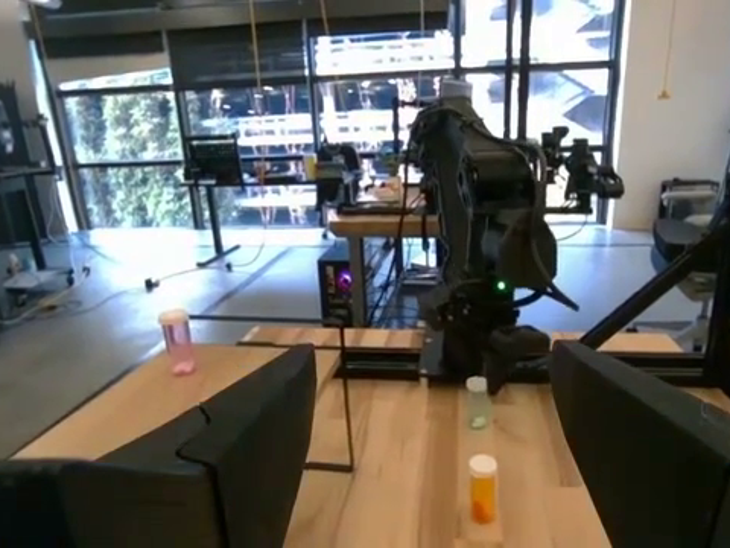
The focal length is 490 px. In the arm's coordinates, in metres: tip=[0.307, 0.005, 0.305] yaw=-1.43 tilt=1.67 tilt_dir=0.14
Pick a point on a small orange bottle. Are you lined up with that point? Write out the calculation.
Small orange bottle: at (481, 463)
Where the gripper would land if it went straight down: below the picture
Error right in the picture ≈ 0.072 m
Error up in the picture ≈ 0.311 m
Picture right, in the arm's axes = (cos(yaw), sin(yaw)) = (cos(-1.43), sin(-1.43)) = (0.140, -0.990)
Picture up, in the arm's axes = (-sin(yaw), cos(yaw)) = (0.990, 0.140)
Move = error right · picture right + error up · picture up = 0.072 · (0.140, -0.990) + 0.311 · (0.990, 0.140) = (0.318, -0.028) m
Target = tip + move = (0.307, 0.005) + (0.318, -0.028) = (0.625, -0.023) m
Distance to move = √(0.318² + (-0.028)²) = 0.319 m
Lined up (within 0.02 m)? 0.319 ≥ 0.02, so no
